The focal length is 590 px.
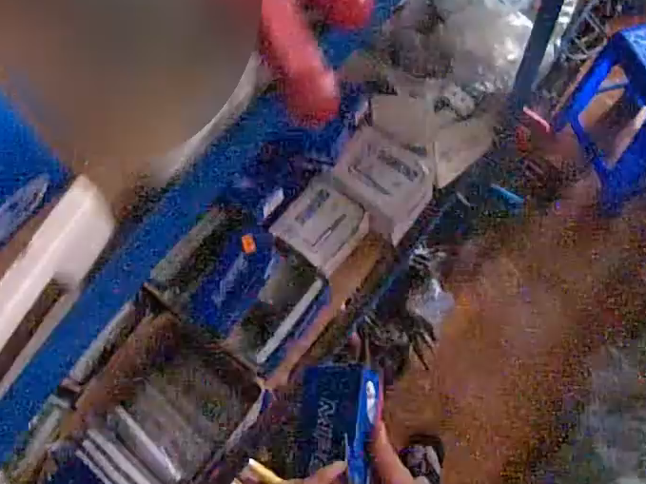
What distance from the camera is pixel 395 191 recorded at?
75.4 cm

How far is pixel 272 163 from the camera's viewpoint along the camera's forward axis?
0.721 m

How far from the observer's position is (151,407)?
665 millimetres

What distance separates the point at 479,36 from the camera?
785 mm

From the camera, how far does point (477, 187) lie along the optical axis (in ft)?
4.747

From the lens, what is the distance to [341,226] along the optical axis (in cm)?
73.8

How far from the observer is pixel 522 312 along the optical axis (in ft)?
4.554

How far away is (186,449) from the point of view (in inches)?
25.10

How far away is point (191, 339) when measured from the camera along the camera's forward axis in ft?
2.211
